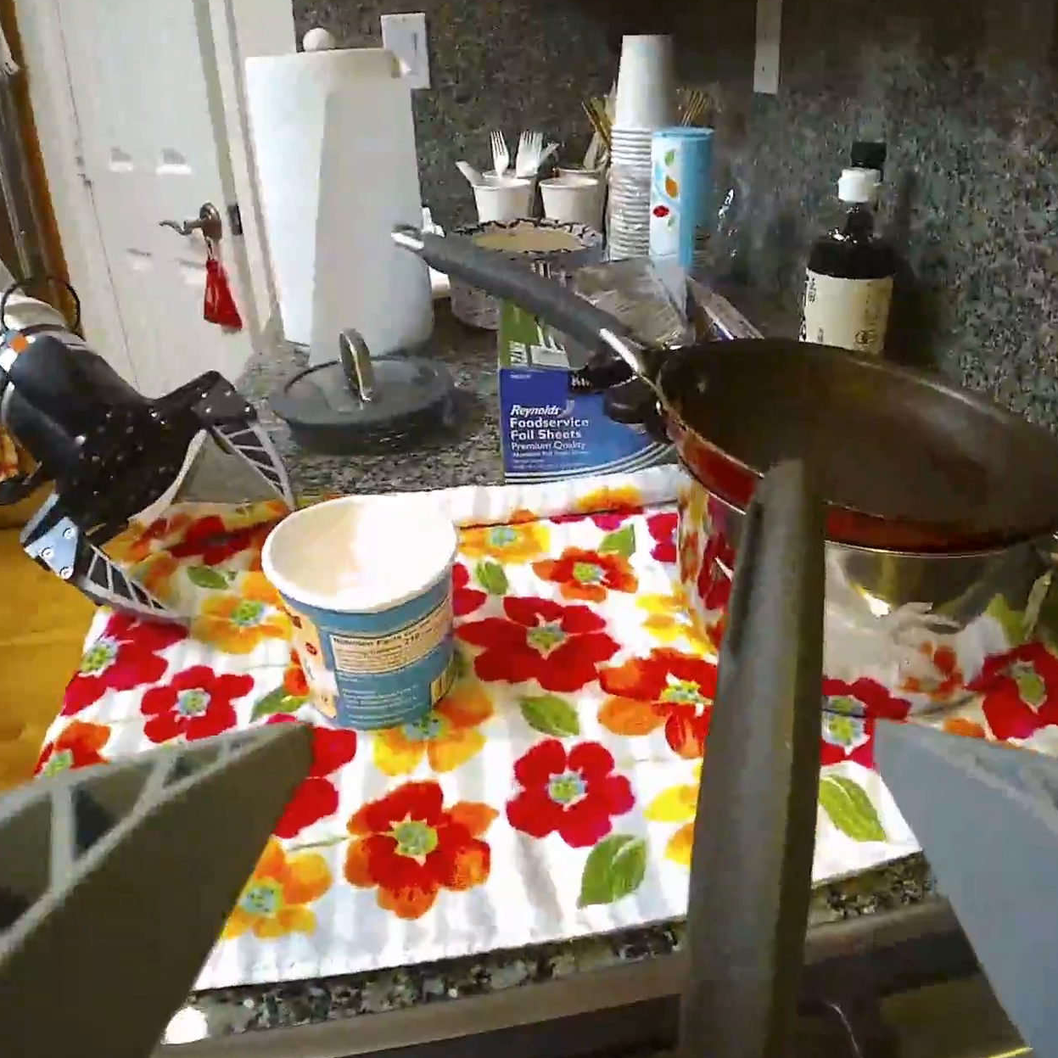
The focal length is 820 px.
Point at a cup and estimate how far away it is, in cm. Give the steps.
Location: (355, 568)
Edges: (359, 496), (359, 729)
Span in pixels = 729 - 496 = 233 px
Real span ≈ 11.4 cm
Distance = focal length * real span / span in pixels = 820 * 11.4 / 233 = 40.1 cm
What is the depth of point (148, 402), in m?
0.456
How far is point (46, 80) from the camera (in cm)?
171.6
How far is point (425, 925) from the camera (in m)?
0.295
